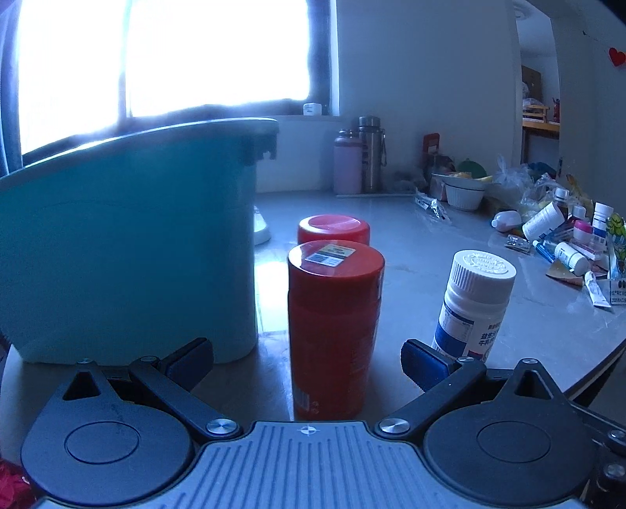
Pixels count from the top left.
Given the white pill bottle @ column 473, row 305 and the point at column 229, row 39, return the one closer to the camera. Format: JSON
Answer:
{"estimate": "white pill bottle @ column 473, row 305"}
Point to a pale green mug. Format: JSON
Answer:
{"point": null}
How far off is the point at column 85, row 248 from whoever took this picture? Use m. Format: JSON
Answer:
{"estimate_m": 0.14}
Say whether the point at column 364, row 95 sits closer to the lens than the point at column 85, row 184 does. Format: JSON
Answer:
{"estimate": false}
